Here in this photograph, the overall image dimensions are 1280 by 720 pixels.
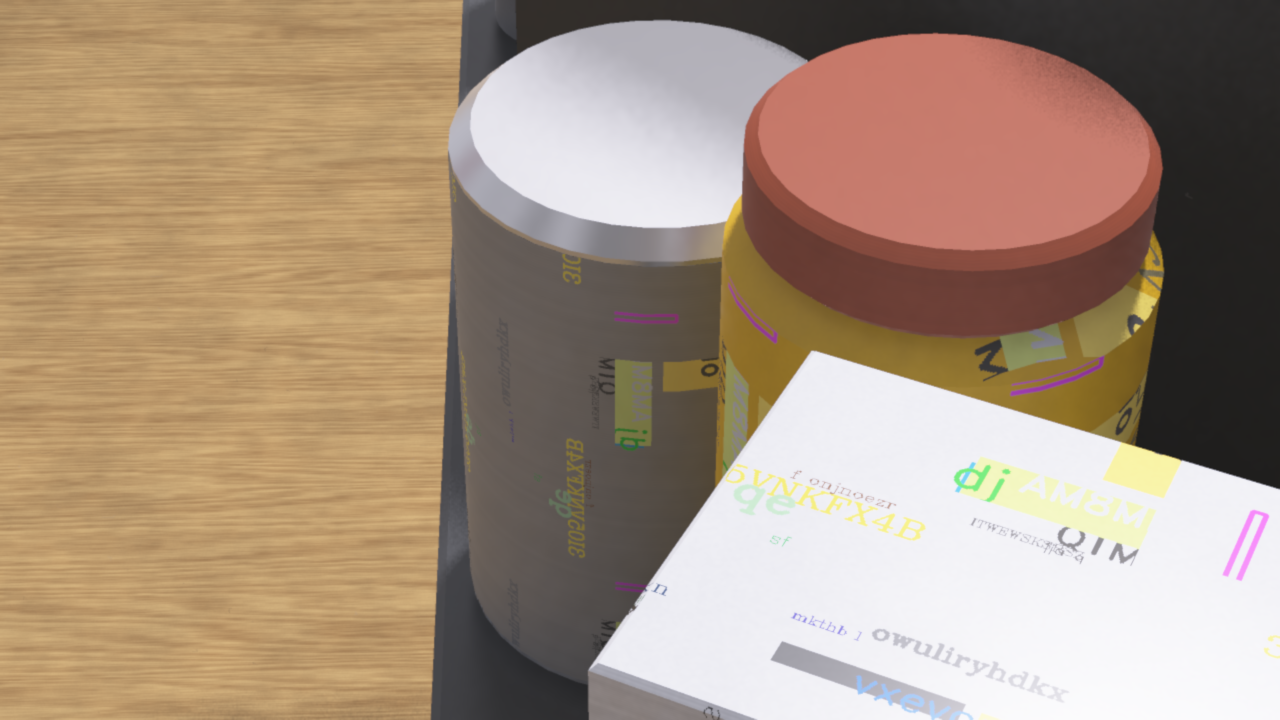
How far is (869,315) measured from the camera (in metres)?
0.340

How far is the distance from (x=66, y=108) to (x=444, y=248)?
0.397 m

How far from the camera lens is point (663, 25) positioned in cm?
45.8

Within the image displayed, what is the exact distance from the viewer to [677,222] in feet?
1.344

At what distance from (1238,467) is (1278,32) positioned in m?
0.090

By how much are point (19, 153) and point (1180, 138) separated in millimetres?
1782

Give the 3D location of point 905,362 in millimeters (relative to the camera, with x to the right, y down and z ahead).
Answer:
(37, 0, 342)

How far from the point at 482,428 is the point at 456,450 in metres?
0.080

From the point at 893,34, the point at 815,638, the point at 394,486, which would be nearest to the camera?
the point at 815,638

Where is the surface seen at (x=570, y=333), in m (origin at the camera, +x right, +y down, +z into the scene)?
(-0.012, -0.004, 0.421)

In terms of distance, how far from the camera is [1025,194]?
0.342 m

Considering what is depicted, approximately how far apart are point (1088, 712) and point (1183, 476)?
4.0 centimetres

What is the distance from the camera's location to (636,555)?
0.449 metres

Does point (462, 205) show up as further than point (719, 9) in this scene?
No

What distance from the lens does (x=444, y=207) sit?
80.22 inches

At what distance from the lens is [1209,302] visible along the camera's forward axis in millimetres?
444

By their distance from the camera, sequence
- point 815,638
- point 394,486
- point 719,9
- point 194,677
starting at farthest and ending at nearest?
1. point 394,486
2. point 194,677
3. point 719,9
4. point 815,638

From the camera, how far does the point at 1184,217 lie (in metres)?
0.439

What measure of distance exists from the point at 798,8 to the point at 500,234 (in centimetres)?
9.9

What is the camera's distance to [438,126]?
2.132m

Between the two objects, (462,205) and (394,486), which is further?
(394,486)

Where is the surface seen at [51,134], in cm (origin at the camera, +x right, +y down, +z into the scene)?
(-50.3, -19.3, 212.0)

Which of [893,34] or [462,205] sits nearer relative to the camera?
[462,205]
